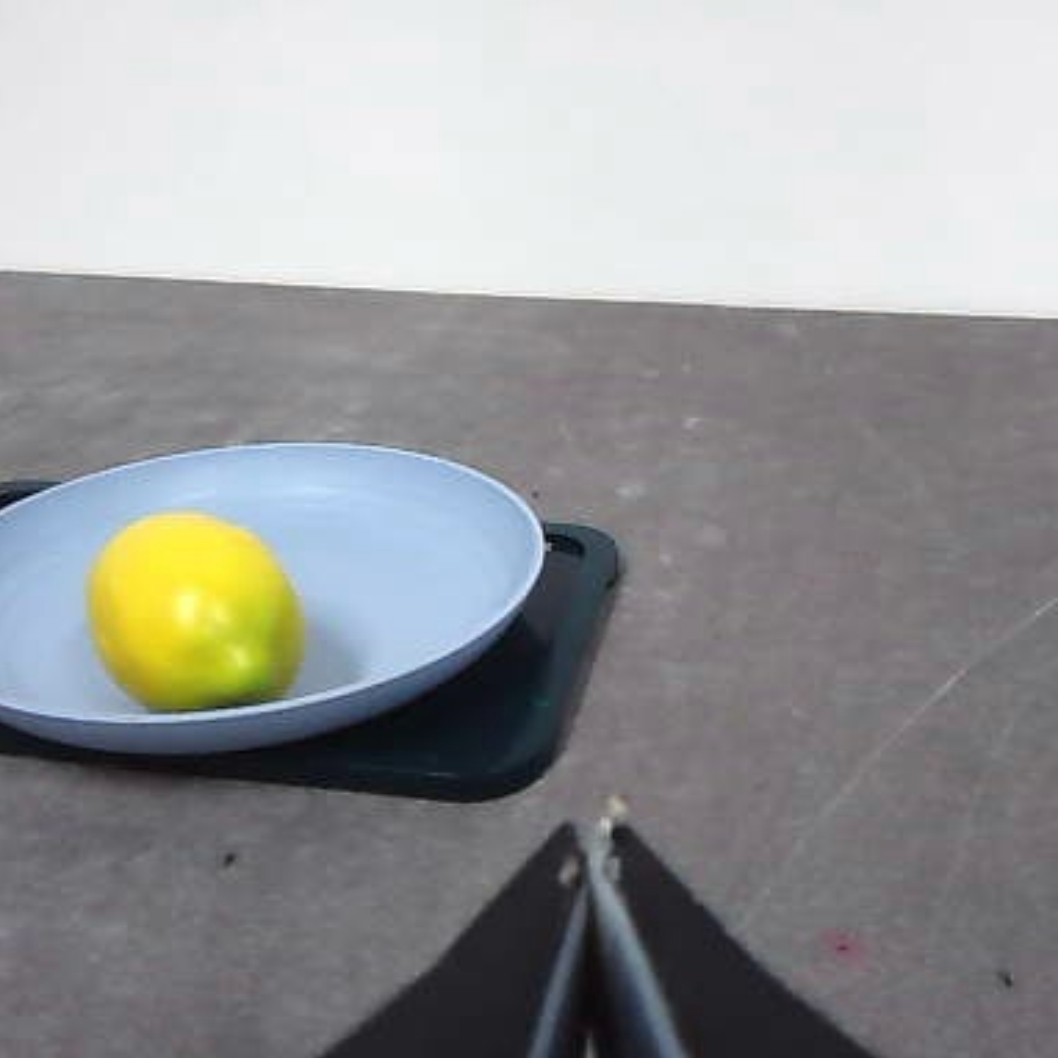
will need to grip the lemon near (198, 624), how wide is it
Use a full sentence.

The lemon near (198, 624) has a width of 5.8 cm.

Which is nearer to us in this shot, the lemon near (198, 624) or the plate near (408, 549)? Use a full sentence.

Between the lemon near (198, 624) and the plate near (408, 549), the one more in the foreground is the lemon.

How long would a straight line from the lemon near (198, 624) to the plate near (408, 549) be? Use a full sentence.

The Euclidean distance from the lemon near (198, 624) to the plate near (408, 549) measures 12.3 cm.

